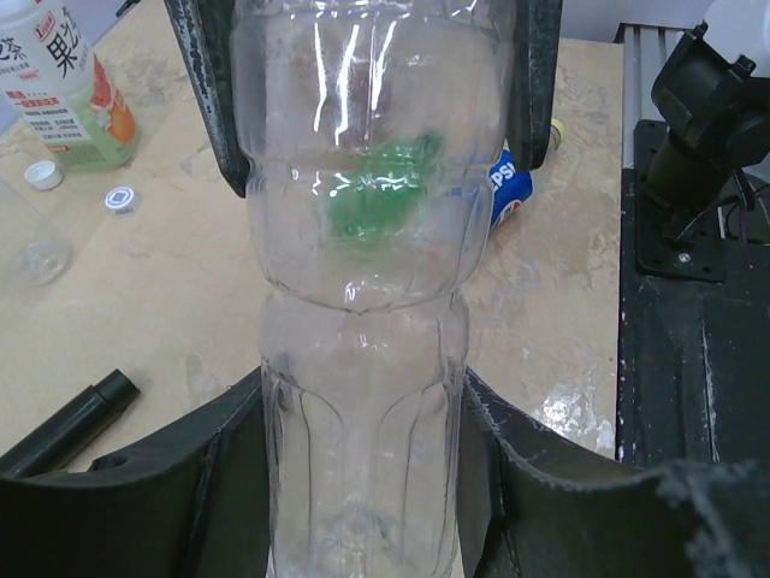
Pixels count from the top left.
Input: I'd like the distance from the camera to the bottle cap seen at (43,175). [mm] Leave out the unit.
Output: 490
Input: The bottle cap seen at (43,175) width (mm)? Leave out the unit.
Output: 32
